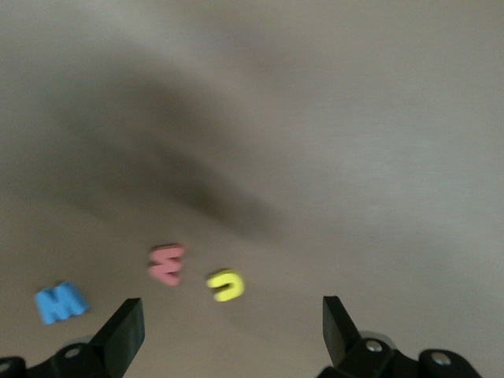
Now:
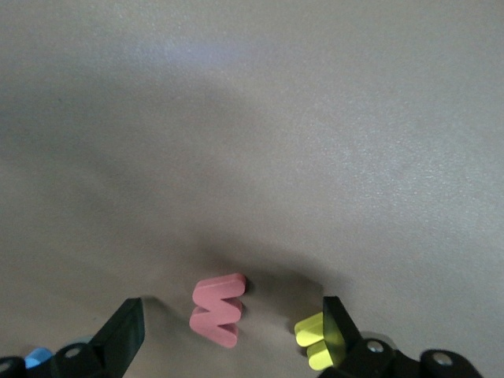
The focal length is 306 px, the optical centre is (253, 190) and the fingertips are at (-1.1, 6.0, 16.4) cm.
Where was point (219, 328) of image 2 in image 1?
[166, 274]
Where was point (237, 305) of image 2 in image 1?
[178, 262]
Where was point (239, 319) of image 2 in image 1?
[179, 269]
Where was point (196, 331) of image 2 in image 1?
[151, 275]
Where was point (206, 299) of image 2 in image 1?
[159, 257]
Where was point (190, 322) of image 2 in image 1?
[149, 270]
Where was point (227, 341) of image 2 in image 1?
[171, 282]
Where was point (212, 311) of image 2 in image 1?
[163, 264]
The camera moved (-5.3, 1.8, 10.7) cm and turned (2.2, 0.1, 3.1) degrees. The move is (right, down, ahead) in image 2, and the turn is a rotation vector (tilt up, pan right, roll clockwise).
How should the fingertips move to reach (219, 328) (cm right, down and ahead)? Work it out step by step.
In image 1: (166, 274)
Lens distortion: small
Without the rotation = (166, 274) rotated by (-2.2, -0.1, -3.1) degrees = (169, 291)
Disparity in x = 169 - 219 = -50 px
Pixels from centre = 169 - 253 = -84 px
Depth = (focal length × move right - pixels from centre × move ahead) / disparity = (306 × (-5.3) - (-84) × 10.7) / (-50) = (-1621.8 - (-898.8)) / (-50) = -723 / (-50) = 14.5 cm
Right of the camera = (x - centre x) × depth / focal length = (219 - 253) × 14.5 / 306 = -1.6 cm
Down from the camera = (y - centre y) × depth / focal length = (328 - 190) × 14.5 / 306 = 6.5 cm
Offset = (right, down, depth) - fingertips = (-1.6, 6.5, 14.5) - (-1.1, 6.0, 16.4) = (-0.5, 0.5, -1.9) cm
Is that point where the fingertips would close? yes
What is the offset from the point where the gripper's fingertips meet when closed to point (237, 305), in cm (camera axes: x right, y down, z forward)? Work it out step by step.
In image 1: (178, 262)
Lens distortion: small
Without the rotation = (178, 262) rotated by (-2.2, -0.1, -3.1) degrees = (181, 279)
Disparity in x = 181 - 237 = -56 px
Pixels from centre = 181 - 253 = -72 px
Depth = (focal length × move right - pixels from centre × move ahead) / disparity = (306 × (-5.3) - (-72) × 10.7) / (-56) = (-1621.8 - (-770.4)) / (-56) = -851.4 / (-56) = 15.2 cm
Right of the camera = (x - centre x) × depth / focal length = (237 - 253) × 15.2 / 306 = -0.8 cm
Down from the camera = (y - centre y) × depth / focal length = (305 - 190) × 15.2 / 306 = 5.7 cm
Offset = (right, down, depth) - fingertips = (-0.8, 5.7, 15.2) - (-1.1, 6.0, 16.4) = (0.3, -0.3, -1.2) cm
Is that point where the fingertips would close? yes
